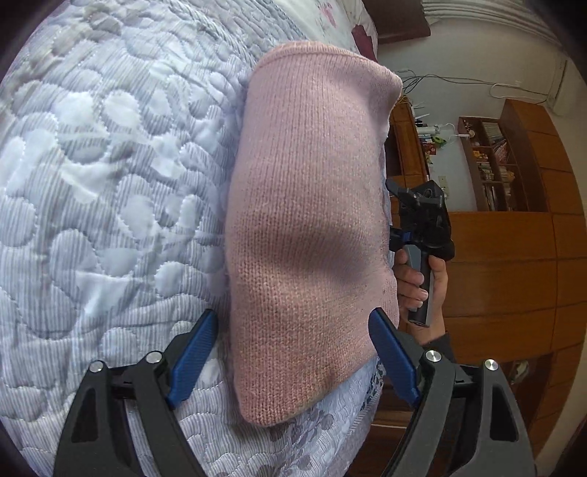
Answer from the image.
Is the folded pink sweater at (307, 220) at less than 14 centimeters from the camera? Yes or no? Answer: Yes
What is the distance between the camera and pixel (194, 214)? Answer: 11.5 centimeters
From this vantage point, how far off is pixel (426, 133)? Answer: 157.7 centimeters
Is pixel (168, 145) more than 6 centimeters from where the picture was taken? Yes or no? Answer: Yes
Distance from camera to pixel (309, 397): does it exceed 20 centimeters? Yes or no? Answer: No
